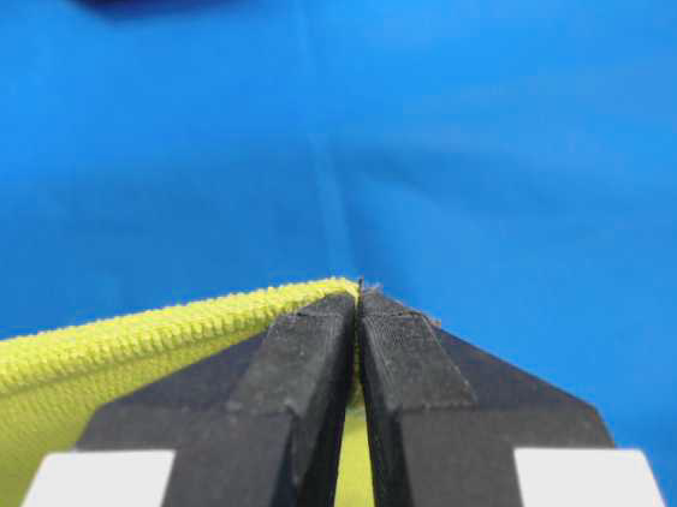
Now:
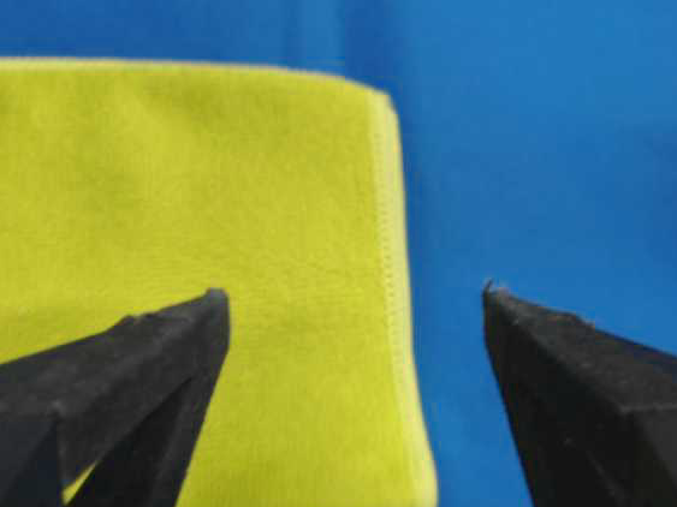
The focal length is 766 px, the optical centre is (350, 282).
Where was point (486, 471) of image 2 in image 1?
out of view
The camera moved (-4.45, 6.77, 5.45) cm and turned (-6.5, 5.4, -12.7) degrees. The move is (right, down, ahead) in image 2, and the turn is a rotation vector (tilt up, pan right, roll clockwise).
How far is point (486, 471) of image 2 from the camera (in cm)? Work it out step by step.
Match in image 1: out of view, so can't triangulate
Estimated depth ≈ 19.1 cm
